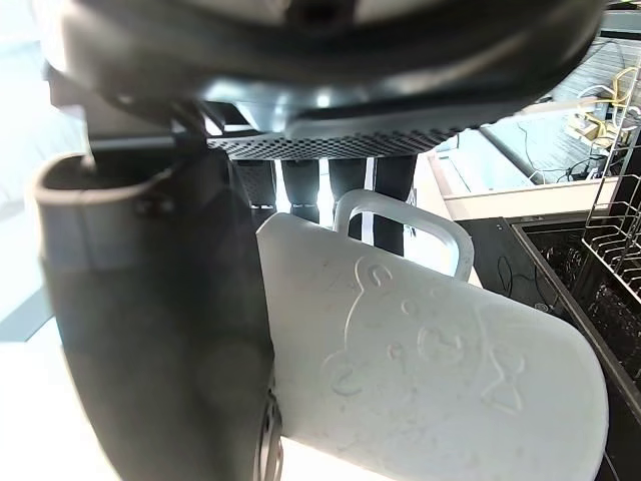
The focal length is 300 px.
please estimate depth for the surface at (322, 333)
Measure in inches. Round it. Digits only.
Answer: 3
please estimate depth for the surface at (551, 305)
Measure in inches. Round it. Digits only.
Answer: 17
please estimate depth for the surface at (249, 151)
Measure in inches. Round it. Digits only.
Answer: 3
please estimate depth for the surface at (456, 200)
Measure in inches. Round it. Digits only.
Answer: 26
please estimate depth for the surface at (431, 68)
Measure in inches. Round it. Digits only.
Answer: 2
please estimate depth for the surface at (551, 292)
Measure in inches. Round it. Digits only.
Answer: 17
